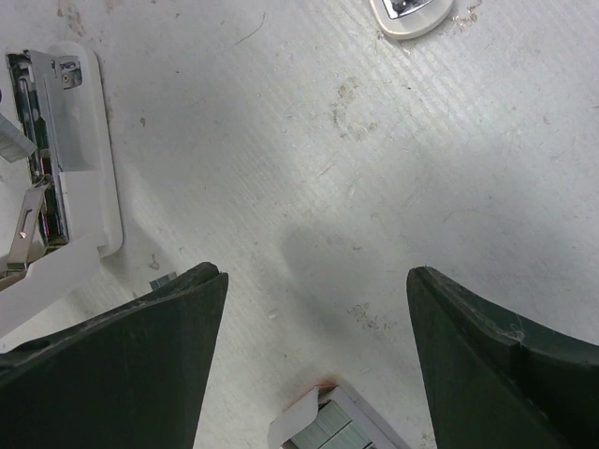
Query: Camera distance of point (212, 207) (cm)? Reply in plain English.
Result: Looking through the camera, point (212, 207) is about 19.6 centimeters away.
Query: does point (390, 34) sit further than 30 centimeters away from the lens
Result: no
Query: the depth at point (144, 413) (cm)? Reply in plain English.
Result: Along the camera's viewing axis, point (144, 413) is 8.6 centimeters out.
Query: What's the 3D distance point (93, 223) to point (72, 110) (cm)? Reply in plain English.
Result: A string stretched from point (93, 223) to point (72, 110) would measure 5.3 centimeters.
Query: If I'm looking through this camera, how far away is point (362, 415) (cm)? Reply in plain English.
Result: The picture puts point (362, 415) at a depth of 18.1 centimeters.
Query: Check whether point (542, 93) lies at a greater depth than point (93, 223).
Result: no
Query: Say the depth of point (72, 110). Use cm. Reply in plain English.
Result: Measured from the camera, point (72, 110) is 19.5 centimeters away.
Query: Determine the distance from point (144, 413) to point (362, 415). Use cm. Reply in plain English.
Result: Measured in 3D, the distance from point (144, 413) to point (362, 415) is 12.2 centimeters.
